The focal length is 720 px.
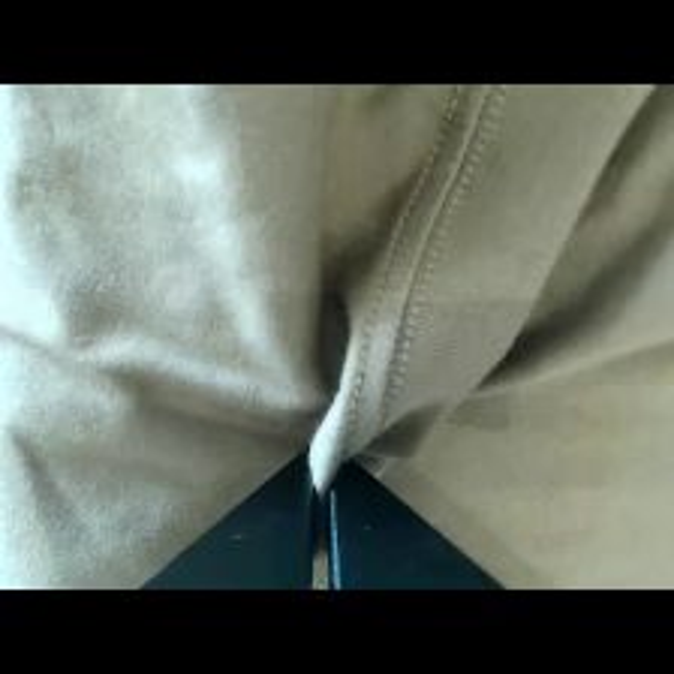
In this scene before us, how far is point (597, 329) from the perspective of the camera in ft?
0.503

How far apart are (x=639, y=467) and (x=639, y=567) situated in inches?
1.07

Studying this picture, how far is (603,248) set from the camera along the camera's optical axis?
0.148m

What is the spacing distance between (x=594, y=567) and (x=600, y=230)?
86mm

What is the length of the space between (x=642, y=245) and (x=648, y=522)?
6.9 cm

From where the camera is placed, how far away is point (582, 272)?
0.497ft

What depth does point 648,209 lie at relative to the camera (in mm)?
143

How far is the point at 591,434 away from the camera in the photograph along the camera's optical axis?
6.62 inches

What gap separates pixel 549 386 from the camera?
0.166 m

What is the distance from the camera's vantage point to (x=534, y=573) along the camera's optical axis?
0.605 feet

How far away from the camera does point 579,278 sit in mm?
152

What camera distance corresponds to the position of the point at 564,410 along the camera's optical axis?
0.167 meters

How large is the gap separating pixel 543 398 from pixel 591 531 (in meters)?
0.037

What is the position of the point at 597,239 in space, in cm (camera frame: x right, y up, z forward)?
(5.7, 2.3, 14.7)

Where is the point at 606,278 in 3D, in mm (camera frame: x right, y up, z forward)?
(61, 15, 151)

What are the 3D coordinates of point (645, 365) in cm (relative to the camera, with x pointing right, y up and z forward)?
(7.4, -0.4, 16.2)
